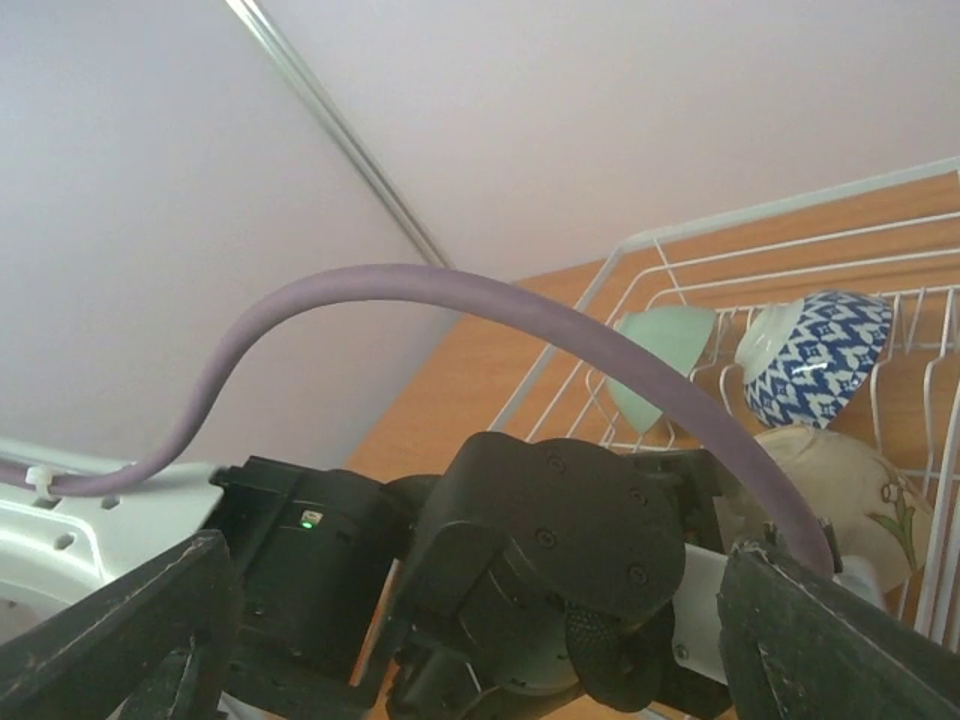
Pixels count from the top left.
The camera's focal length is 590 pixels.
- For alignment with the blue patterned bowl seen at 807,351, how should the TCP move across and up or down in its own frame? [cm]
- Right by 19.9 centimetres and down by 8.1 centimetres
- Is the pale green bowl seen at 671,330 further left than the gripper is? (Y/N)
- N
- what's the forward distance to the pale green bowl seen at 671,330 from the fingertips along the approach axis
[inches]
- 13.6 inches
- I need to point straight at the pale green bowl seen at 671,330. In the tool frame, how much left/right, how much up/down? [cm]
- Right by 14.6 centimetres and down by 10.8 centimetres
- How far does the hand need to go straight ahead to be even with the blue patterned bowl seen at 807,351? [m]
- 0.252 metres
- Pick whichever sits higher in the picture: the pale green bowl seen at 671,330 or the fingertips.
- The pale green bowl seen at 671,330
